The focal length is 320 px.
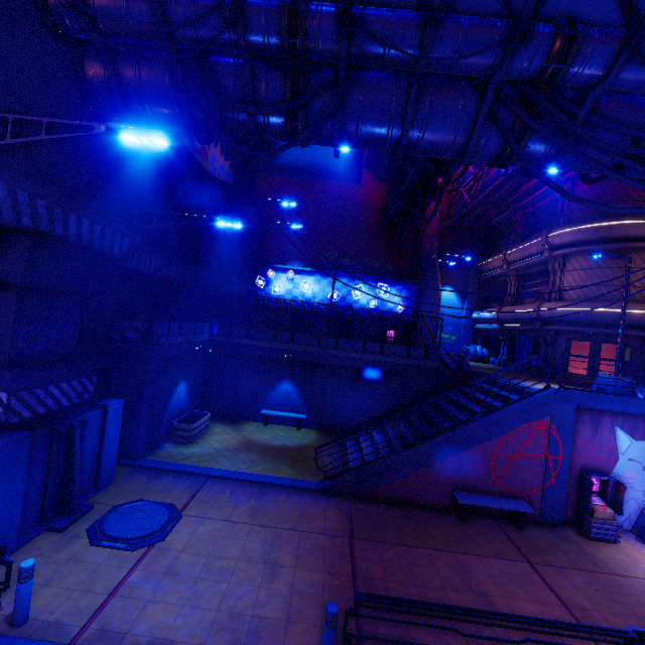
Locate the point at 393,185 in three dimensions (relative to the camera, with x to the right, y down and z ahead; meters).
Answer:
(4.97, -9.56, 22.58)

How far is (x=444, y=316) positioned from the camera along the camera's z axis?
101 feet

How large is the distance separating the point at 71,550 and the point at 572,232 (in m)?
25.6

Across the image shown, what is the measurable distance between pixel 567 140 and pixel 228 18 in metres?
7.16

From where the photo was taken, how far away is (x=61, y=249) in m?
8.15

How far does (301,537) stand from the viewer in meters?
8.91

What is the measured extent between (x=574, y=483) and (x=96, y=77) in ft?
60.5

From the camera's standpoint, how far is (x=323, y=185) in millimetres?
25234

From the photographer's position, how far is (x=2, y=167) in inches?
231

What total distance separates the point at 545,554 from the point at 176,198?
17.6 metres

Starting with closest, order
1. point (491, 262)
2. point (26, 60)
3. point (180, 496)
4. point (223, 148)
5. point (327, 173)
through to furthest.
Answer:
point (26, 60), point (180, 496), point (223, 148), point (327, 173), point (491, 262)

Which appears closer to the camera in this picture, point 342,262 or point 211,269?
point 211,269

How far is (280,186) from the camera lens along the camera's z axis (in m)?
25.3

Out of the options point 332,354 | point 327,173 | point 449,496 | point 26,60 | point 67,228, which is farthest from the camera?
point 327,173

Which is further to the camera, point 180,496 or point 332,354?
point 332,354

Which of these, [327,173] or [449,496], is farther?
[327,173]

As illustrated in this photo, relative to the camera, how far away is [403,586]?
762 cm

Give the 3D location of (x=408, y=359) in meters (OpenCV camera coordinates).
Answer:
(4.75, 2.03, 17.78)

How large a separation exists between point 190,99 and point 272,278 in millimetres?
17346

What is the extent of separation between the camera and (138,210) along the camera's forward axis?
31.6ft

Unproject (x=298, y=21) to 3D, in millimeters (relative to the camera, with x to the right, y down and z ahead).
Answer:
(-436, -5535, 5934)

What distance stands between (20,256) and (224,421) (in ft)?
40.4

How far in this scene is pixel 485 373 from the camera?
17359mm
